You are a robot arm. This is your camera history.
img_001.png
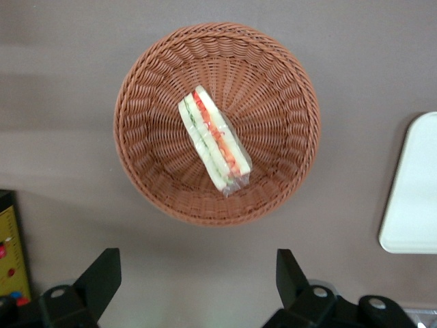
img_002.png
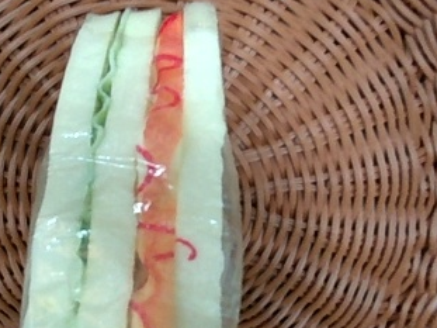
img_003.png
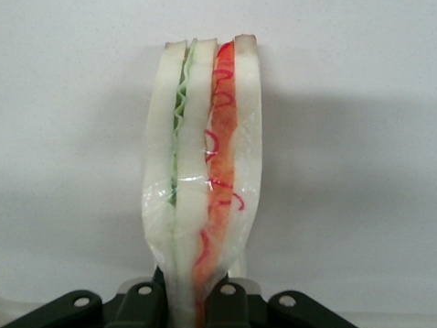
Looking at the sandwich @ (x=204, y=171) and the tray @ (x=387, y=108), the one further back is the tray.
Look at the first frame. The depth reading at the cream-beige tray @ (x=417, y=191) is 46.8 cm.
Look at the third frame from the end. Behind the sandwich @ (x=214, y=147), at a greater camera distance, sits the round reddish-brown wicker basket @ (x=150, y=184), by 8.0 cm.
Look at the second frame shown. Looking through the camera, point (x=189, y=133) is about 15.3 cm away.
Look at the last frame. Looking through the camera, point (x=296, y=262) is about 24.2 cm away.
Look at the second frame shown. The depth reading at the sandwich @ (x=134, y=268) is 13.4 cm.
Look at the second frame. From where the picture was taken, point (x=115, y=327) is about 12.7 cm away.
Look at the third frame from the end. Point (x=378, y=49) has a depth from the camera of 39.1 cm.
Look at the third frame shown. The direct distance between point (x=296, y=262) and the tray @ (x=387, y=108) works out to 11.5 cm.
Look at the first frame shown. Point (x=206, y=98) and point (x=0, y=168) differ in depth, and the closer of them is point (x=206, y=98).
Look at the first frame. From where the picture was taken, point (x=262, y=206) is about 42.1 cm away.
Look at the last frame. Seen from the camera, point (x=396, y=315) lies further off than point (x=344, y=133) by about 4.8 cm.
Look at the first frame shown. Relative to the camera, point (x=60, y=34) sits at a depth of 38.0 cm.
